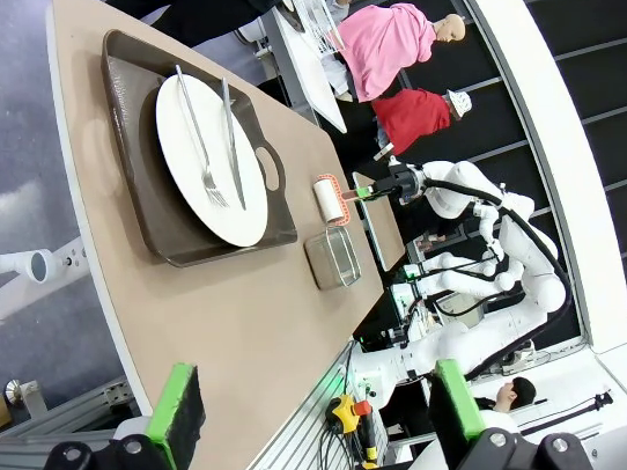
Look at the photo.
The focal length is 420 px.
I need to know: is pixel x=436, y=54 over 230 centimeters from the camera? Yes
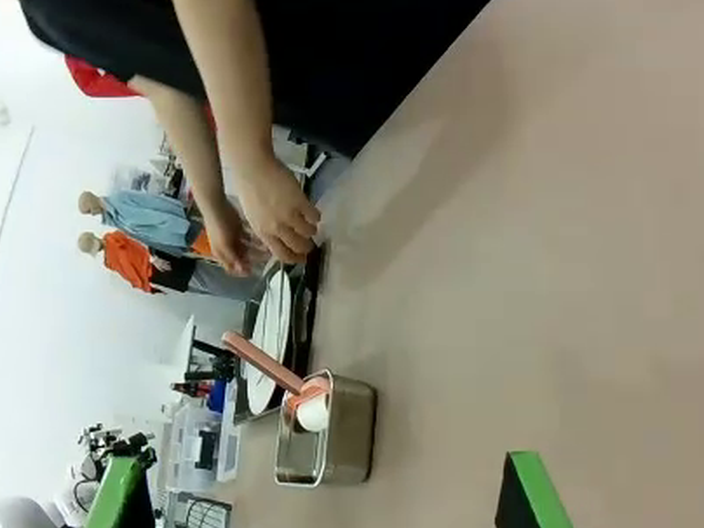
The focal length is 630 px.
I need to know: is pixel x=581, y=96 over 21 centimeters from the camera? Yes
